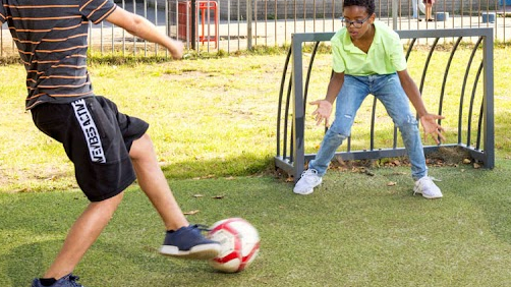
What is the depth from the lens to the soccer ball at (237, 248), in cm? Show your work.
Edge pixels: (234, 217), (234, 272)
True size across the line of sight: about 27.6 cm
Apparent size = 272 - 217 = 55 px
Focal length: about 910 px
Distance from the camera = focal length * true size / apparent size = 910 * 27.6 / 55 = 456.7 cm
